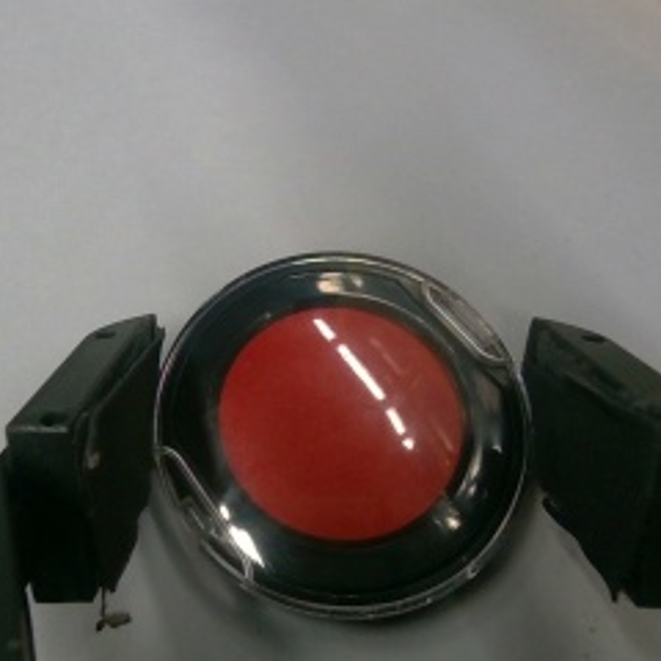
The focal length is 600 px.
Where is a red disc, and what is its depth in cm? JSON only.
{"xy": [340, 395], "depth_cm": 8.6}
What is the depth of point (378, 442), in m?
0.083
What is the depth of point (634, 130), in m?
0.140
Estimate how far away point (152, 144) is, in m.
0.137
